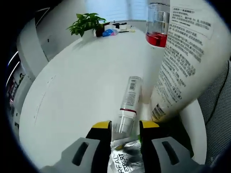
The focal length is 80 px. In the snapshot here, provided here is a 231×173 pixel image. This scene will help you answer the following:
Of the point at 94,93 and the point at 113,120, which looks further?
the point at 94,93

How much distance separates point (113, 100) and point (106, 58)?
0.198 metres

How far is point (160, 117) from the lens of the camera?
79mm

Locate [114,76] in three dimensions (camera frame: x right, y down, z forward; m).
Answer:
(-0.022, -0.033, 0.213)

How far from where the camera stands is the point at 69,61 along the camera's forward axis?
0.349m

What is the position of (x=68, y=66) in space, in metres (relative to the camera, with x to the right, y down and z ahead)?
(-0.283, -0.118, 0.313)

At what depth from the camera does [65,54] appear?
495 millimetres

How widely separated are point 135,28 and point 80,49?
0.886 m

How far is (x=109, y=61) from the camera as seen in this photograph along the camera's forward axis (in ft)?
0.890

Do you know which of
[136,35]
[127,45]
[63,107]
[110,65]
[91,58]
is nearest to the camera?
[63,107]

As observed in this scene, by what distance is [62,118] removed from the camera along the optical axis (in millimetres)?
140

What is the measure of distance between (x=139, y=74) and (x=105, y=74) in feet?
0.327

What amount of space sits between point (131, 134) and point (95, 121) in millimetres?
74

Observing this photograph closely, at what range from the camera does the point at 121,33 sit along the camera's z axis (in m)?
0.636

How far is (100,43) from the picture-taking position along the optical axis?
46.3 cm

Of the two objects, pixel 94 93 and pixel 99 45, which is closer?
pixel 94 93

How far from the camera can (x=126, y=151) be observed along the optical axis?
9.5 cm
